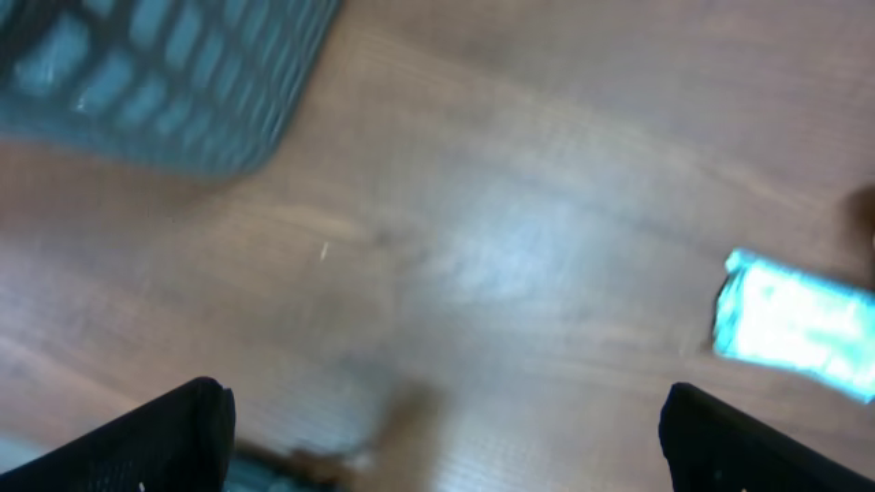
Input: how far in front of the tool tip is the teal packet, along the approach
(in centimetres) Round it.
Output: Roughly 22 cm
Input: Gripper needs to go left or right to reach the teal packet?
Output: Right
